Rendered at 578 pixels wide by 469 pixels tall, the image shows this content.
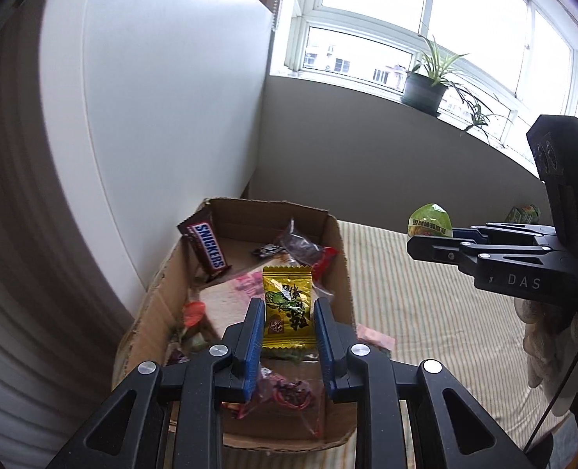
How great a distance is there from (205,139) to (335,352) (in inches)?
13.60

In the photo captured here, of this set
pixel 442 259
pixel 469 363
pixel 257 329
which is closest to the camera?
pixel 257 329

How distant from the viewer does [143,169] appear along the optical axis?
193 millimetres

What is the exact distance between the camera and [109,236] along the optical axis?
0.494ft

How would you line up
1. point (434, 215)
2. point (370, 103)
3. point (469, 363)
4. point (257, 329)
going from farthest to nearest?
1. point (370, 103)
2. point (469, 363)
3. point (434, 215)
4. point (257, 329)

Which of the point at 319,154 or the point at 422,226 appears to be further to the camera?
the point at 319,154

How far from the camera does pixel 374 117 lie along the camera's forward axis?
2.062 ft

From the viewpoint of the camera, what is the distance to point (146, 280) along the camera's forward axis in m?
0.23

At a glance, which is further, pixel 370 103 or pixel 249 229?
pixel 370 103

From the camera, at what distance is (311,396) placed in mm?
154

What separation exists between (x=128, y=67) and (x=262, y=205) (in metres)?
0.22

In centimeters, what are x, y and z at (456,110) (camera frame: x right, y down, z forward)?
(110.7, -83.9, 114.8)

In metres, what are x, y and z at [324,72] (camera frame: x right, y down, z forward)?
(0.202, -0.943, 1.151)

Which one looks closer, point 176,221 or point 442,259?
point 442,259

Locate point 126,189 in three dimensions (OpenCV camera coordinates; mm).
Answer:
(-141, -40, 173)

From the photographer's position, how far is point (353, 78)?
3.779 feet

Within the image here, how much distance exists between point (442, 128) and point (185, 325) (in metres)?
0.84

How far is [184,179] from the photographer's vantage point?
0.944 feet

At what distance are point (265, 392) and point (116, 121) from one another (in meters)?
0.23

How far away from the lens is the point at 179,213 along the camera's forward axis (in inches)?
11.53

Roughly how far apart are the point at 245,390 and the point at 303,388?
0.384 ft

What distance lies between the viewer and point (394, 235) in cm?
38.4

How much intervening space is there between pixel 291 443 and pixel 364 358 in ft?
0.47
